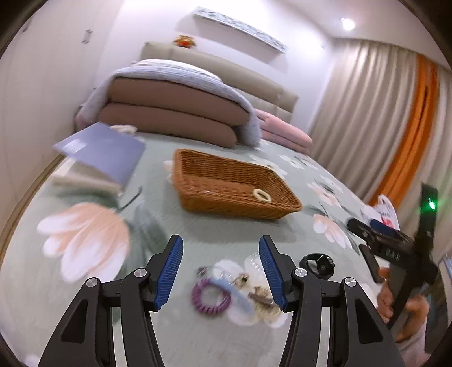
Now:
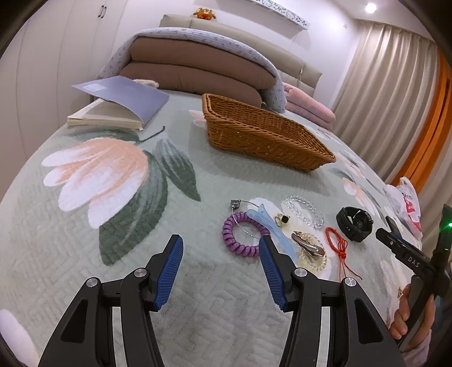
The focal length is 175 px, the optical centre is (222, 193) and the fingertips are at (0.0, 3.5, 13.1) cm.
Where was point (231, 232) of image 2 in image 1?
[198, 296]
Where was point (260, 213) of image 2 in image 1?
[221, 279]
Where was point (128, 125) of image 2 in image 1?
[108, 188]
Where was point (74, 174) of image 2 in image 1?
[69, 244]
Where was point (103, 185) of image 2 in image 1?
[95, 258]
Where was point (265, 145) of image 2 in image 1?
[231, 207]
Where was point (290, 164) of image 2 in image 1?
[257, 216]
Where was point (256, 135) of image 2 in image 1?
[221, 202]
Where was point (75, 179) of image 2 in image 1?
[71, 250]
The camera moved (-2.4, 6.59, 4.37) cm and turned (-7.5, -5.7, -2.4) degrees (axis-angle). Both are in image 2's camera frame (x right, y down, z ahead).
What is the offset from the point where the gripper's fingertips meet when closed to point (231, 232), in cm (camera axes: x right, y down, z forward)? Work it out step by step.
In image 1: (198, 296)
Lens distortion: too large to triangulate
Depth ≈ 16.6 cm
Right of the camera = (x - centre x) * depth / focal length = (231 - 222) * 16.6 / 175 = 0.9 cm
Down from the camera = (y - centre y) * depth / focal length = (232 - 193) * 16.6 / 175 = 3.7 cm
Offset = (right, down, depth) - fingertips = (0.9, 3.7, 16.6) - (0.0, 3.5, 13.1) = (0.9, 0.2, 3.5) cm
Between the fingers? no
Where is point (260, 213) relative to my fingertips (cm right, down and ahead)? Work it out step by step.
In image 1: (221, 279)
Lens distortion: too large to triangulate
Depth ≈ 18.6 cm
Right of the camera = (x - centre x) * depth / focal length = (260 - 222) * 18.6 / 175 = 4.0 cm
Down from the camera = (y - centre y) * depth / focal length = (213 - 193) * 18.6 / 175 = 2.1 cm
Offset = (right, down, depth) - fingertips = (4.0, 2.1, 18.6) - (0.0, 3.5, 13.1) = (4.0, -1.4, 5.5) cm
Between the fingers? no
